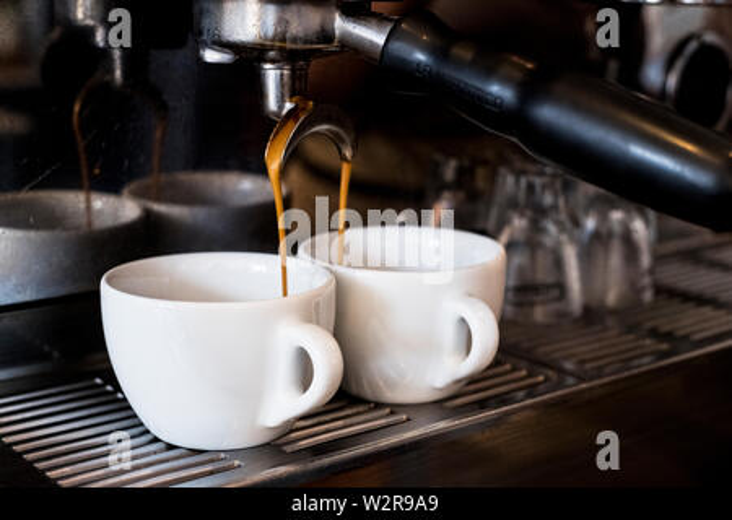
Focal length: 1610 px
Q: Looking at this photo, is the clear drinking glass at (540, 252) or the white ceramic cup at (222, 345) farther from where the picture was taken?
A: The clear drinking glass sits farther back.
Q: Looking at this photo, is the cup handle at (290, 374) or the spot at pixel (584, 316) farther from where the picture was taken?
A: The spot at pixel (584, 316) sits farther back.
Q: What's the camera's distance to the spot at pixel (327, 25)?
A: It's about 57.8 cm away.
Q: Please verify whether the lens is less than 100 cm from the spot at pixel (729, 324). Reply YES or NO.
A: YES
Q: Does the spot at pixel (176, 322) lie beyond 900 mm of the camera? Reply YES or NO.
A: NO
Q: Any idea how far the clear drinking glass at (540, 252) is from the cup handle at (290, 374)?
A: Just about 24.2 cm.
